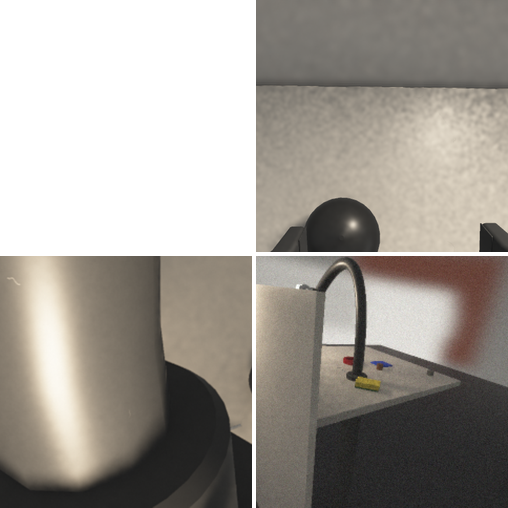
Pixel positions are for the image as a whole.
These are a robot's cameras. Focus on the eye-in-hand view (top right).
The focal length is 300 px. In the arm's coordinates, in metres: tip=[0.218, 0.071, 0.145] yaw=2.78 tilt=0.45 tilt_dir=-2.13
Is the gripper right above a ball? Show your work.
Ball: at (342, 236)
Spot straight below the gripper: (374, 239)
Offset right in the picture ≈ -0.026 m
Offset up in the picture ≈ 0.003 m
Picture right, in the arm's axes = (cos(yaw), sin(yaw)) = (cos(2.78), sin(2.78)) = (-0.935, 0.354)
Picture up, in the arm's axes = (-sin(yaw), cos(yaw)) = (-0.354, -0.935)
Move = offset right * picture right + offset up * picture up = -0.026 * (-0.935, 0.354) + 0.003 * (-0.354, -0.935) = (0.023, -0.012) m
New position = tip + move = (0.218, 0.071) + (0.023, -0.012) = (0.241, 0.059) m
Length of the move = sqrt(0.023^2 + (-0.012)^2) = 0.026 m
Lined up (within 0.02 m)? 0.026 >= 0.02, so no
